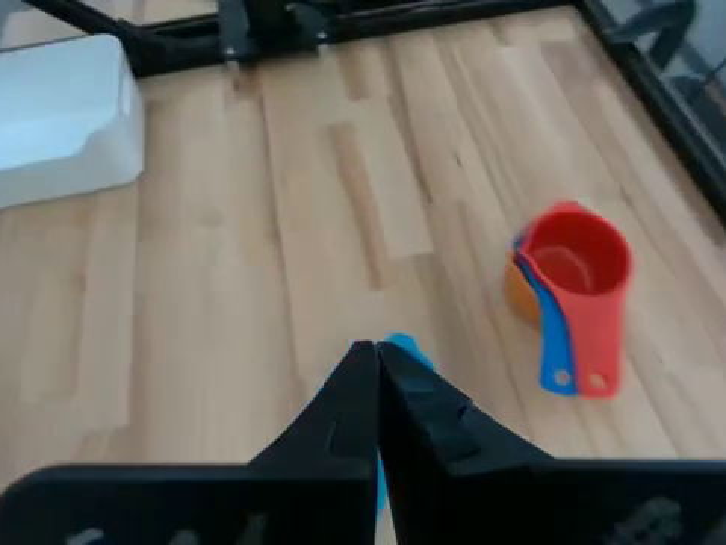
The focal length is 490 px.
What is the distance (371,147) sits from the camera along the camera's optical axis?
0.51m

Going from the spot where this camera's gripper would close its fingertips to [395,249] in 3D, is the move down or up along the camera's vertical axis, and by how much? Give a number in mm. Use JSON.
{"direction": "up", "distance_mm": 40}

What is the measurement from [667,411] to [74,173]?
543mm

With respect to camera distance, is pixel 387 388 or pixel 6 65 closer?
pixel 387 388

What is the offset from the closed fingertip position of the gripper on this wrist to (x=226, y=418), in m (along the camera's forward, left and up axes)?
(0.263, 0.110, -0.094)

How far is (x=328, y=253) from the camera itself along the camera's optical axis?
443 mm

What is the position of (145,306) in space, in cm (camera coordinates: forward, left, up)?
(42.0, 19.2, -3.0)

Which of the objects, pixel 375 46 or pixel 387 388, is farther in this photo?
pixel 375 46

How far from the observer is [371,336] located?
1.325ft

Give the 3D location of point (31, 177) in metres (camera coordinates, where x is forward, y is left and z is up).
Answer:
(0.445, 0.316, 0.090)

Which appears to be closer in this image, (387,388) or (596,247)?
(387,388)

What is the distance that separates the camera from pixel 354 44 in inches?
22.98

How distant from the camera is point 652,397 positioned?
37.8 centimetres

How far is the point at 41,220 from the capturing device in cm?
46.9

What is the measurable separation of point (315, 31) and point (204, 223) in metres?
0.27

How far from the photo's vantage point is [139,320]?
0.41 metres

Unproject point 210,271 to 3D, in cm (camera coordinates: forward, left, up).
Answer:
(43.7, 13.8, 0.1)

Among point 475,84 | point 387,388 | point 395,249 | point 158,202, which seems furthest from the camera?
point 475,84

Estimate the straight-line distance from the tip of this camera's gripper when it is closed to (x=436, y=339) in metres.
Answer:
0.30

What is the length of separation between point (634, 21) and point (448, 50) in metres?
0.19

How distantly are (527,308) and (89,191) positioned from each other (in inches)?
16.97

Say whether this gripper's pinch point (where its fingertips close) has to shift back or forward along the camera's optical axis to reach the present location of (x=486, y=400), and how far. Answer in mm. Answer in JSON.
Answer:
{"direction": "forward", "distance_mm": 268}

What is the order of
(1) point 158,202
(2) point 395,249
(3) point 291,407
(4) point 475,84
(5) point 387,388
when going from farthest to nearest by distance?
(4) point 475,84
(1) point 158,202
(2) point 395,249
(3) point 291,407
(5) point 387,388

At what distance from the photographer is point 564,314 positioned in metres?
0.35

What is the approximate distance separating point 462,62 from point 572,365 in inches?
14.76

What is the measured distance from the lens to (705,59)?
177.9 cm

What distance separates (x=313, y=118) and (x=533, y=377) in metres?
0.34
